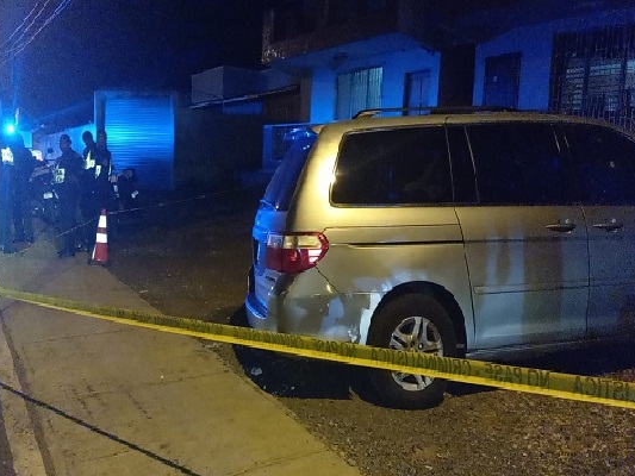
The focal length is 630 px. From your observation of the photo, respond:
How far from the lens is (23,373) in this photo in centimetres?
527

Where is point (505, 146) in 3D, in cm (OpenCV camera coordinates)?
(137, -66, 457)

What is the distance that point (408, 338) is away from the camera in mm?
4337

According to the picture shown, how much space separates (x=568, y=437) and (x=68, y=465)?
308cm

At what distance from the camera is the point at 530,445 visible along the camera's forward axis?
3930 millimetres

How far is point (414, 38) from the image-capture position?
1260cm

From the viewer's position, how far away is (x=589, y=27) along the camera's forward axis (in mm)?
10636

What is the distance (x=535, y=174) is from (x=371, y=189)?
49.9 inches

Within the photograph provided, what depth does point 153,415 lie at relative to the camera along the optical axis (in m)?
4.42

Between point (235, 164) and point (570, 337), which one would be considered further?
point (235, 164)

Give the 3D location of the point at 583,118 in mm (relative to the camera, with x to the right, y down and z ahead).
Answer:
(2023, -912, 4774)

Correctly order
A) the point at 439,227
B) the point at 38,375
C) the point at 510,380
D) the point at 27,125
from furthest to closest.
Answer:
the point at 27,125 → the point at 38,375 → the point at 439,227 → the point at 510,380

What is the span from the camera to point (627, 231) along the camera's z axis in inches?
183

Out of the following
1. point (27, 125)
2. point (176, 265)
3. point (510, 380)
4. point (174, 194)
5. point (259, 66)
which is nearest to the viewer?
point (510, 380)

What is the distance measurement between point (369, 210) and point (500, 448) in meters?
1.72

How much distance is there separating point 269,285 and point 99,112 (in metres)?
23.2

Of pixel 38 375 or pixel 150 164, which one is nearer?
pixel 38 375

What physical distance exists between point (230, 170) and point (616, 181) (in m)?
19.2

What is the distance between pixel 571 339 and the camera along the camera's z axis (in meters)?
4.62

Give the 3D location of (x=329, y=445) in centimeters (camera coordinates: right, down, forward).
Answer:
(8, 130, 397)

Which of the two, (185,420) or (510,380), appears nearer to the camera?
(510,380)

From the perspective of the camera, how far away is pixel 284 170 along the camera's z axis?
185 inches

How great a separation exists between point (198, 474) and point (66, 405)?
149 cm
